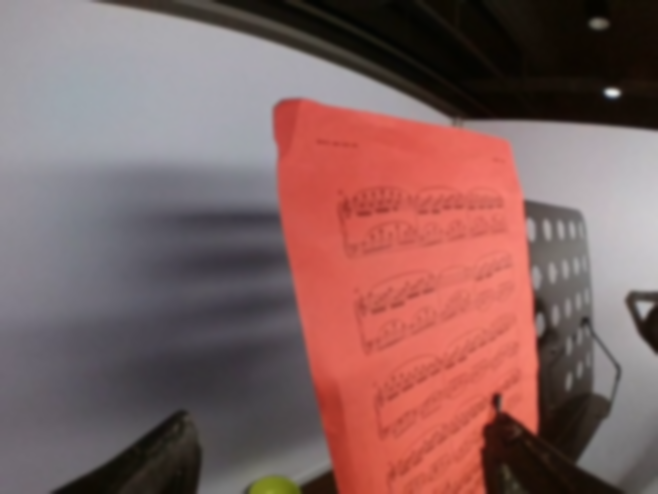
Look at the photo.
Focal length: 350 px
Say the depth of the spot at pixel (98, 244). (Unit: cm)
38.8 cm.
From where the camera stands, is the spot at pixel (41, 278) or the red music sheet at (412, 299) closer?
The red music sheet at (412, 299).
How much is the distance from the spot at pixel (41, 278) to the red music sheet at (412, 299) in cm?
45.8 cm.
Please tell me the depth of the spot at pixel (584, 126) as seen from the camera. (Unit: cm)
64.5 cm.
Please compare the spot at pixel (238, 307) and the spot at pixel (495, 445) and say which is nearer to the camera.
The spot at pixel (495, 445).
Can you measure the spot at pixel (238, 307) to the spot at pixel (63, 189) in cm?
34.1 cm.
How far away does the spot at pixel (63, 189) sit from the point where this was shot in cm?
34.0 cm.
